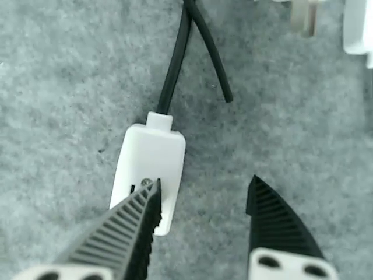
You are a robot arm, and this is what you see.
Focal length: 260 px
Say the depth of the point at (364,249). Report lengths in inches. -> 5.4 inches
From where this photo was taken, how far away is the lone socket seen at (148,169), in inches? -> 4.5 inches
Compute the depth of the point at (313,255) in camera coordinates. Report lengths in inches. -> 3.0 inches
